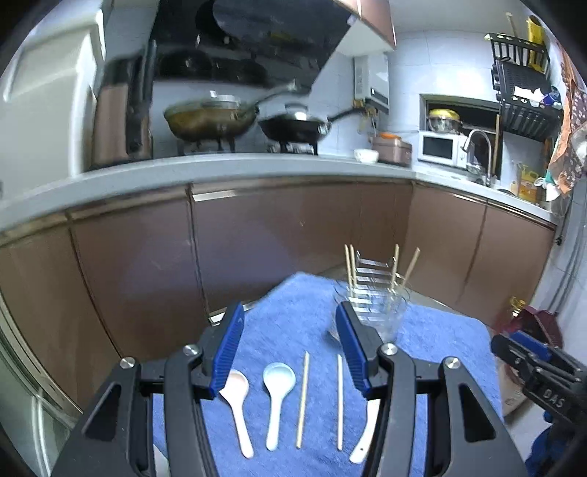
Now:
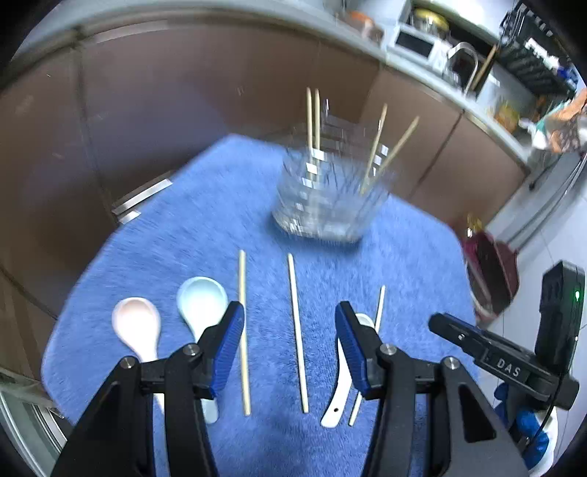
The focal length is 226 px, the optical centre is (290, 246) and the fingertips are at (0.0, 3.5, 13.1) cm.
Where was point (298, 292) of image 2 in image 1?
[343, 378]
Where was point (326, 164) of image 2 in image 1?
[362, 294]
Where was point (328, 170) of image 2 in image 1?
[365, 297]
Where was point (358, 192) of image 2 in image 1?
[387, 309]
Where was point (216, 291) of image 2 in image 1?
[289, 373]
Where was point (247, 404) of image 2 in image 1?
[299, 441]
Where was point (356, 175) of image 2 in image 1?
[385, 298]
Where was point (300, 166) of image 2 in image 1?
[344, 297]
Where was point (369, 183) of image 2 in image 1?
[392, 302]
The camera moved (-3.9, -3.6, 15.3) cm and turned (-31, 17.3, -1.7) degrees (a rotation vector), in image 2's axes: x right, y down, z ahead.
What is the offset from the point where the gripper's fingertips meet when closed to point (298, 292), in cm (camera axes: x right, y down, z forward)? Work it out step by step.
In image 1: (343, 378)
Lens distortion: too large to triangulate
Estimated depth ≈ 27.0 cm
Right of the camera = (x − centre x) × depth / focal length = (298 − 290) × 27.0 / 226 = 1.0 cm
Down from the camera = (y − centre y) × depth / focal length = (292 − 246) × 27.0 / 226 = 5.5 cm
Offset = (right, down, depth) − fingertips = (1.0, 5.5, 27.0) − (0.0, 3.5, 13.1) = (1.0, 2.0, 13.9) cm
Between the fingers? no
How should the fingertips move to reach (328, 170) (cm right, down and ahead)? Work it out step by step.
In image 1: (365, 297)
Lens distortion: too large to triangulate
Estimated depth ≈ 24.7 cm
Right of the camera ≈ 4.3 cm
Down from the camera ≈ -8.8 cm
Offset = (right, down, depth) − fingertips = (4.3, -8.8, 24.7) − (0.0, 3.5, 13.1) = (4.3, -12.3, 11.6) cm
Between the fingers? no
